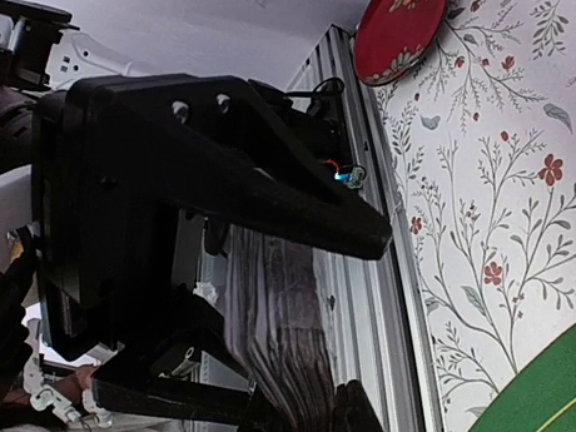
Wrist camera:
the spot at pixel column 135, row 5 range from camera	0.551 meters.
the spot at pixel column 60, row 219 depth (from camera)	0.111 meters.
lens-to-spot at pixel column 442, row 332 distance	0.285 meters.
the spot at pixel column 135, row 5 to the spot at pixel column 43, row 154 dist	0.554 meters.
